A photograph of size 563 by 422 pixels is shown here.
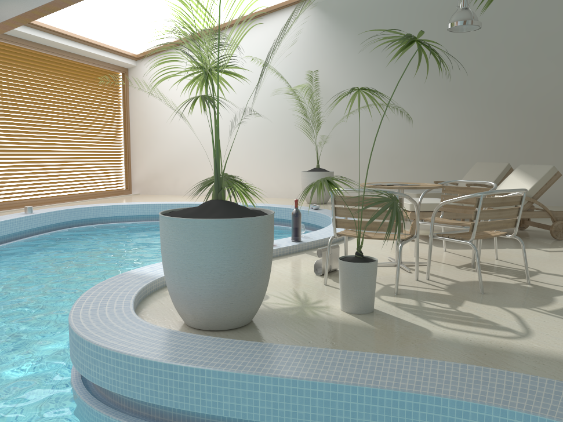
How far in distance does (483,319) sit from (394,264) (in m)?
1.48

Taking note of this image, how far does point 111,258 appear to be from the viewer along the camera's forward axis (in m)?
6.08

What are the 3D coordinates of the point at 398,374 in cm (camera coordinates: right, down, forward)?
(48, 67, 211)

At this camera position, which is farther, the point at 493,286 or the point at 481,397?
the point at 493,286

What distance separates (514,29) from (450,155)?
262 centimetres

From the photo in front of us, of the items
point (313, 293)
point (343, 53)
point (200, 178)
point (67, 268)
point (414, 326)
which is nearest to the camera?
point (414, 326)

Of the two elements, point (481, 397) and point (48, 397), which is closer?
point (481, 397)

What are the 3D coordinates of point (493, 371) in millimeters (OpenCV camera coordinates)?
(882, 669, 2141)

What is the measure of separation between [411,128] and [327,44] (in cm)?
252

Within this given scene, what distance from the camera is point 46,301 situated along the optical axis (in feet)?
14.2

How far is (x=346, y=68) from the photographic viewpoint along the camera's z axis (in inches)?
426

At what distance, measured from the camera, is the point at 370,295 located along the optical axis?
317 centimetres

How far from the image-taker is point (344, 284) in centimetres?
318

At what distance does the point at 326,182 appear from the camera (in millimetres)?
3196

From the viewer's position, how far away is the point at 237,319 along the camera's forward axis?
9.30 ft

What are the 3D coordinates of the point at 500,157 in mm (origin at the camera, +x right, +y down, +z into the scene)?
(4323, -1047, 10155)

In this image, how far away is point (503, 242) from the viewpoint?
579 cm

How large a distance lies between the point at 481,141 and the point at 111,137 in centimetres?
823

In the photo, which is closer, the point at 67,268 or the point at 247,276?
the point at 247,276

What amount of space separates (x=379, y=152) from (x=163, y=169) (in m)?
5.10

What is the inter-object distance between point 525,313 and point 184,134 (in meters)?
9.92

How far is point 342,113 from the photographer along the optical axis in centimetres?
1094

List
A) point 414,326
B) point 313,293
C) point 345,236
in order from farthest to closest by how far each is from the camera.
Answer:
point 345,236 → point 313,293 → point 414,326
